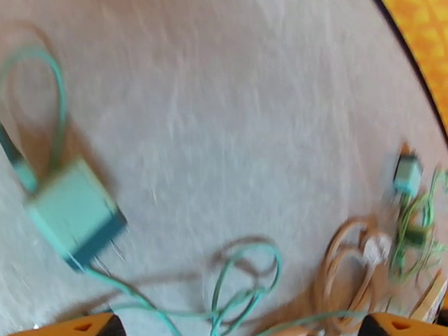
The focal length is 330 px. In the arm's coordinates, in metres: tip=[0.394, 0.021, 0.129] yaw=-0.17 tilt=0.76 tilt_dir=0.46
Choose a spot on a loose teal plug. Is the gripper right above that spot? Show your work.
Loose teal plug: at (73, 212)
Where the gripper would land: (120, 237)
Offset right in the image ≈ -0.033 m
Offset up in the image ≈ 0.024 m
Image right, in the arm's axes = (cos(yaw), sin(yaw)) = (cos(-0.17), sin(-0.17)) = (0.986, -0.169)
Image up, in the arm's axes = (-sin(yaw), cos(yaw)) = (0.169, 0.986)
Move = offset right · image right + offset up · image up = -0.033 · (0.986, -0.169) + 0.024 · (0.169, 0.986) = (-0.028, 0.029) m
Target = tip + move = (0.394, 0.021) + (-0.028, 0.029) = (0.366, 0.050) m
Length of the move = √((-0.028)² + 0.029²) = 0.040 m
Lined up (within 0.02 m)? 0.040 ≥ 0.02, so no
